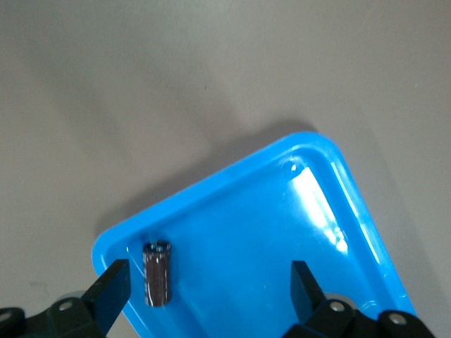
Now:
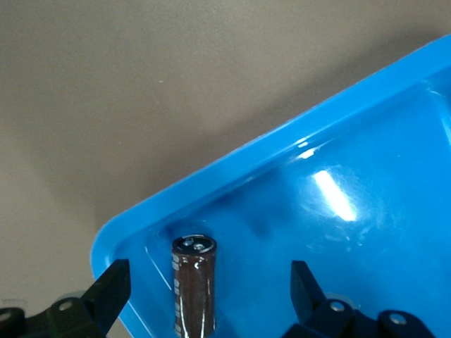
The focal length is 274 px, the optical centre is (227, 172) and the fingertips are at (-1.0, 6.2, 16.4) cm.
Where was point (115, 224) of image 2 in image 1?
[107, 236]
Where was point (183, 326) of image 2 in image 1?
[149, 297]
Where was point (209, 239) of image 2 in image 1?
[167, 243]
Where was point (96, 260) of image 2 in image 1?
[95, 258]
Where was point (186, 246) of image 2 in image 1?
[151, 249]
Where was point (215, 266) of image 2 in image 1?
[170, 260]
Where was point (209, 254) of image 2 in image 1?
[166, 253]
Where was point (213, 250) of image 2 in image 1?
[169, 251]
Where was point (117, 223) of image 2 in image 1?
[108, 235]
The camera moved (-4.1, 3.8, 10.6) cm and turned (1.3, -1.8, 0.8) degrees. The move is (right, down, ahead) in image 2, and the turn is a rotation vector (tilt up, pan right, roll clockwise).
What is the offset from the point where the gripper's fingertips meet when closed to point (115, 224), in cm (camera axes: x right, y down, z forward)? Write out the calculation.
Same point in image 1: (107, 236)
Lens distortion: small
Corrected for the turn = (107, 236) rotated by (-1.3, 1.8, -0.8) degrees = (117, 243)
Shift in y = 243 - 224 = 19 px
Pixels from centre = 243 - 172 = 71 px
Depth = (focal length × move down - pixels from centre × move ahead) / shift = (274 × 3.8 - 71 × 10.6) / 19 = (1041.2 - 752.6) / 19 = 288.6 / 19 = 15.2 cm
Right of the camera = (x - centre x) × depth / focal length = (115 - 227) × 15.2 / 274 = -6.2 cm
Down from the camera = (y - centre y) × depth / focal length = (224 - 172) × 15.2 / 274 = 2.9 cm
Offset = (right, down, depth) - fingertips = (-6.2, 2.9, 15.2) - (-1.0, 6.2, 16.4) = (-5.2, -3.3, -1.2) cm
Between the fingers? no
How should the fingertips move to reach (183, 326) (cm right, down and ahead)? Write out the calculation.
Same point in image 1: (149, 297)
Lens distortion: small
Corrected for the turn = (149, 297) rotated by (-1.3, 1.8, -0.8) degrees = (159, 305)
Shift in x = 159 - 183 = -24 px
Pixels from centre = 159 - 227 = -68 px
Depth = (focal length × move right - pixels from centre × move ahead) / shift = (274 × (-4.1) - (-68) × 10.6) / (-24) = (-1123.4 - (-720.8)) / (-24) = -402.6 / (-24) = 16.8 cm
Right of the camera ≈ -2.7 cm
Down from the camera ≈ 9.6 cm
Offset = (right, down, depth) - fingertips = (-2.7, 9.6, 16.8) - (-1.0, 6.2, 16.4) = (-1.7, 3.4, 0.4) cm
Between the fingers? no
